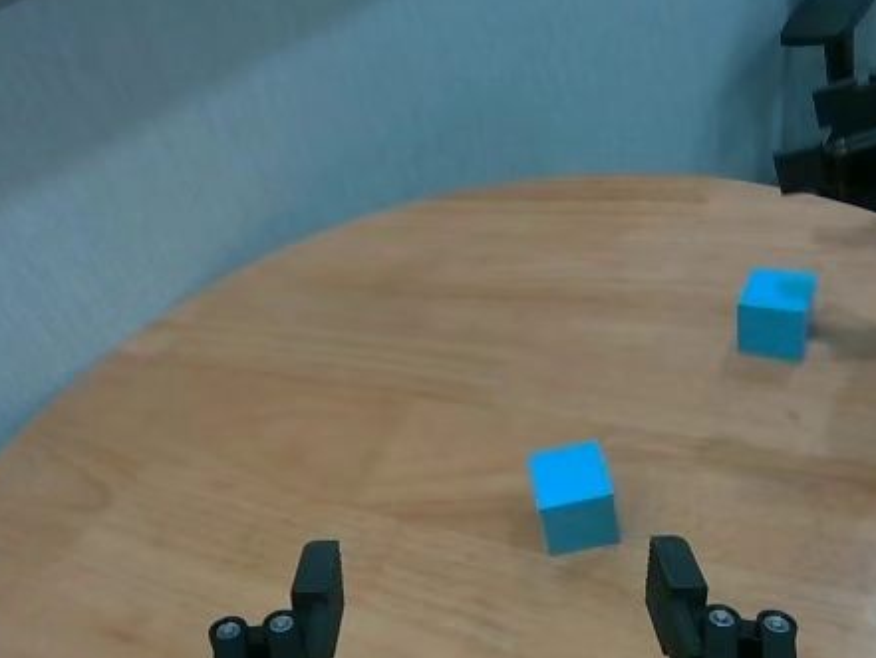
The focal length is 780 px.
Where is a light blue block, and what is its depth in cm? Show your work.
Location: (567, 474)
Edges: (564, 445), (584, 547)
Size in pixels = sqrt((584 - 564)**2 + (547 - 445)**2) = 104 px
True size ~ 4.1 cm
Distance from the camera = focal length * true size / size in pixels = 780 * 4.1 / 104 = 30.7 cm
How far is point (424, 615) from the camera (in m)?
0.31
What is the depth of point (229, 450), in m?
0.42
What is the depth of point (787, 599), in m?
0.28
